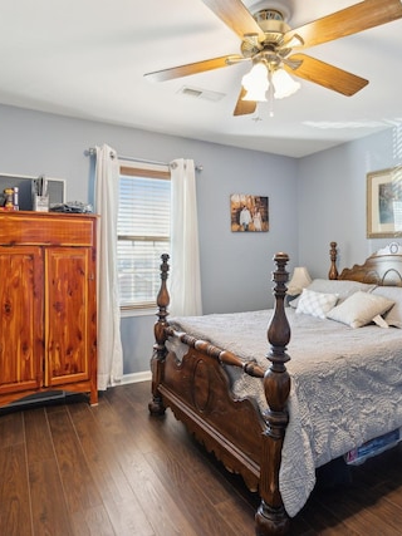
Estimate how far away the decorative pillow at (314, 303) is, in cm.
339.5
